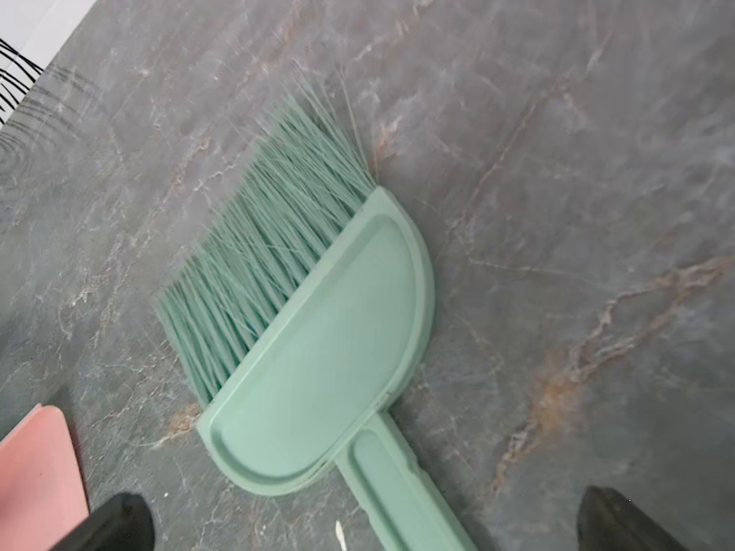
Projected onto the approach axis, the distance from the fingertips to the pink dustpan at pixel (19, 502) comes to 11.8 cm.
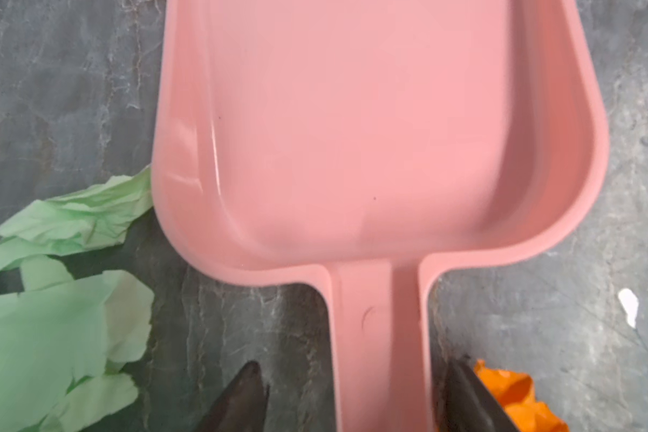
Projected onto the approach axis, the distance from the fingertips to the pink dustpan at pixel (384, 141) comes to 6.6 cm.
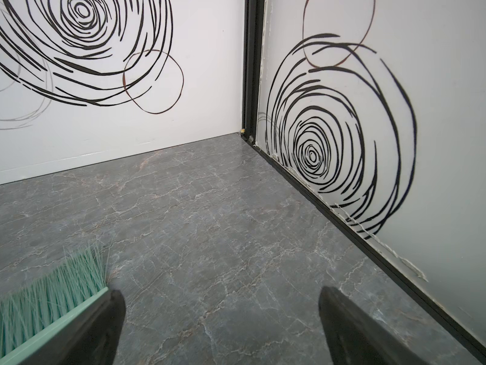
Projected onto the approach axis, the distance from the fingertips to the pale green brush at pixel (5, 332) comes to 5.1 cm.
